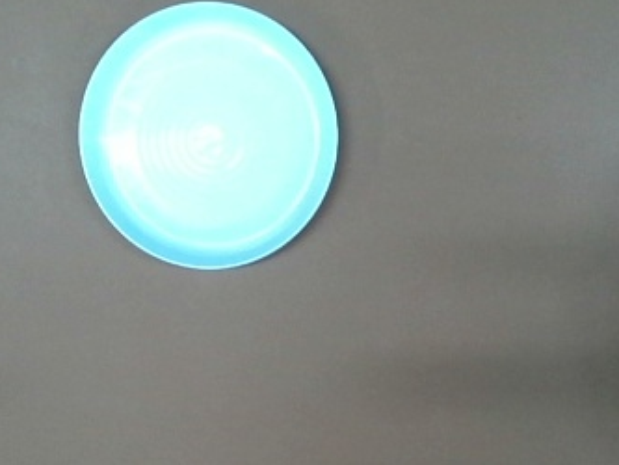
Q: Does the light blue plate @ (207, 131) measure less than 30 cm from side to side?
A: yes
